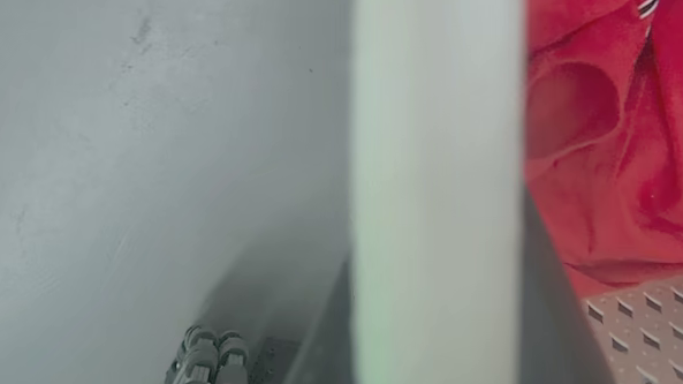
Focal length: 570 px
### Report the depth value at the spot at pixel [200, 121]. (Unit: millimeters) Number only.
428

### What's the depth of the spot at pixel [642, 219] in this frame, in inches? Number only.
7.3

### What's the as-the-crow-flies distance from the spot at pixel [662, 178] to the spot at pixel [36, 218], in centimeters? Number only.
41.6

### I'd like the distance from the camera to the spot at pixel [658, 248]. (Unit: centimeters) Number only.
18.6

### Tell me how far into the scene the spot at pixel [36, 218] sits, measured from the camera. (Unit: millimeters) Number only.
446

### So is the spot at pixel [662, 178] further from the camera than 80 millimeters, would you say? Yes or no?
yes

